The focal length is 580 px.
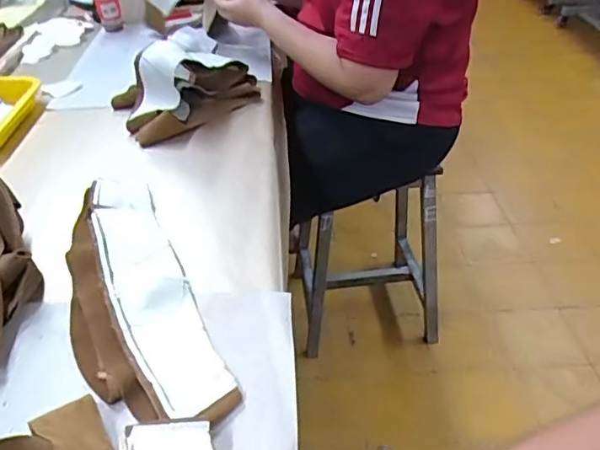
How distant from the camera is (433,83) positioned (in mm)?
1058

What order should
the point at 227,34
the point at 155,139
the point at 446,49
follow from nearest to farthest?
the point at 155,139 → the point at 446,49 → the point at 227,34

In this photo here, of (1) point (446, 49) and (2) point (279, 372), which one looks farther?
(1) point (446, 49)

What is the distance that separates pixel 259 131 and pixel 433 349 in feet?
2.770

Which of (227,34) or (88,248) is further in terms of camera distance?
(227,34)

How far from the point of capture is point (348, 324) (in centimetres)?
152.2

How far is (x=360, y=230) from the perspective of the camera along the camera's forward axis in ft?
5.731

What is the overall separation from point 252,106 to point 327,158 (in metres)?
0.194

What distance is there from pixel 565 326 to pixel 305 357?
70.8cm

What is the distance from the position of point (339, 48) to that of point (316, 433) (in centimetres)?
83.3

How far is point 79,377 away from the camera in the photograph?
544 millimetres

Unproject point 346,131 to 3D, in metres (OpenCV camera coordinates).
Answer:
(0.087, -0.175, 1.080)

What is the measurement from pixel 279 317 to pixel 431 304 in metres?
0.956

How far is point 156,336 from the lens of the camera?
55.4 centimetres

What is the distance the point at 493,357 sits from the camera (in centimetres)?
147.7

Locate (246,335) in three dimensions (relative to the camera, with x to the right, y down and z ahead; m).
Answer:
(-0.053, 0.110, 0.576)

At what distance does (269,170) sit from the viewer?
85.5 cm

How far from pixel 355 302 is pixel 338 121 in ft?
2.086

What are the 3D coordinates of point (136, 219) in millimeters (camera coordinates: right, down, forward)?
(-199, -7, 702)

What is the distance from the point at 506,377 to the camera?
142.3cm

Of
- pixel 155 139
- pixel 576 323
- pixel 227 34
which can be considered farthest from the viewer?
pixel 576 323

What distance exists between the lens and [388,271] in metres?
1.578

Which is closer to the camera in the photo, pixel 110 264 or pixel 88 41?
pixel 110 264
